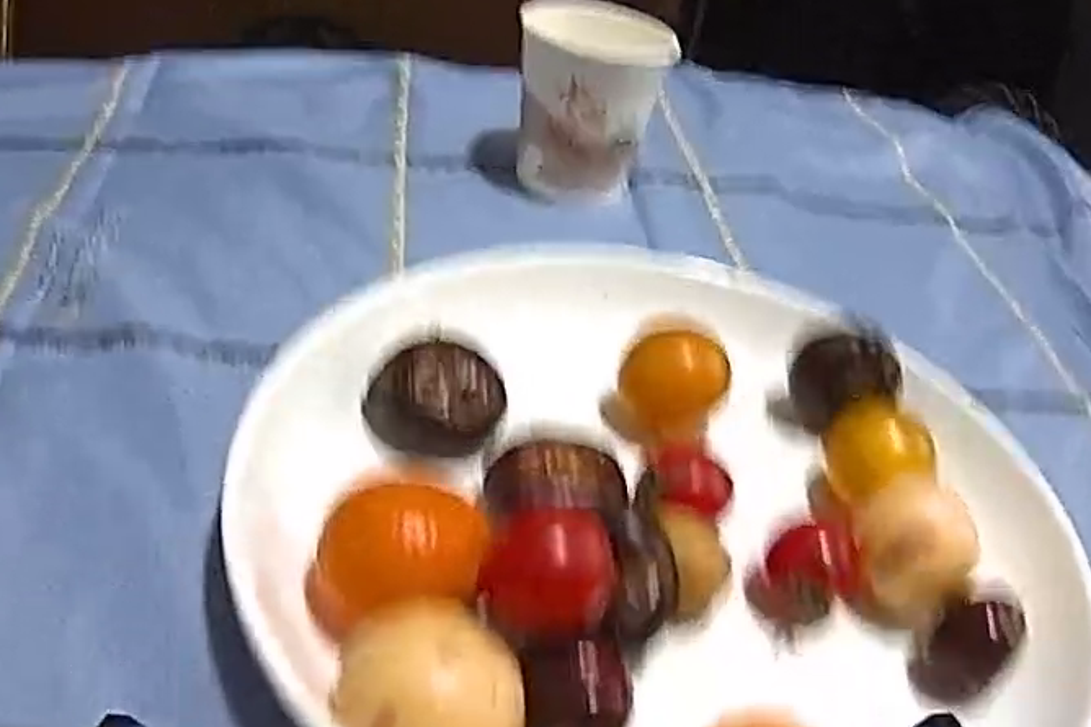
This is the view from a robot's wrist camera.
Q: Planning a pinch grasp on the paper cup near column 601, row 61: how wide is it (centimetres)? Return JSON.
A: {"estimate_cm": 6.1}
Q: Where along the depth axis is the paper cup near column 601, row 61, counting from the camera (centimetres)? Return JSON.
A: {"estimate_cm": 40.9}
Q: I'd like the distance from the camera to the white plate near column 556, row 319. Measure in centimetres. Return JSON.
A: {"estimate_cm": 35.5}
